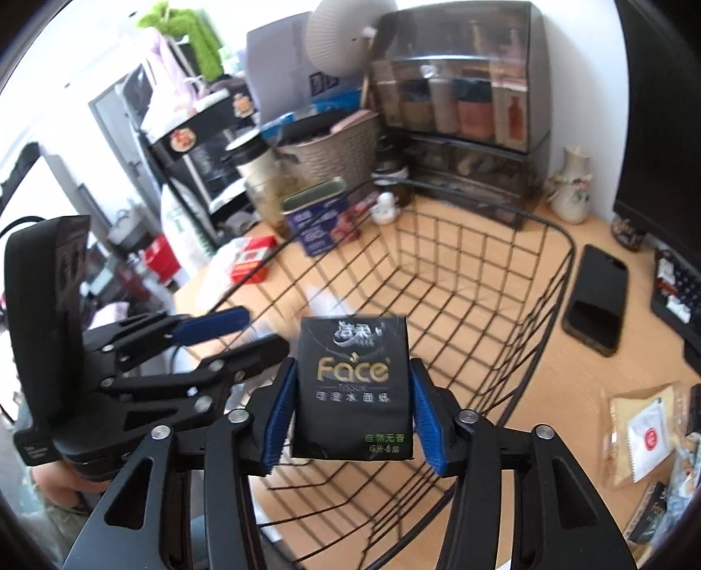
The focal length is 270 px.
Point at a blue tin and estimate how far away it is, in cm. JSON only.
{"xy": [324, 201], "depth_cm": 33.5}
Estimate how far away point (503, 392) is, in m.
0.205
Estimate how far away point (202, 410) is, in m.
0.085
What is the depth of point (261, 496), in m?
0.201
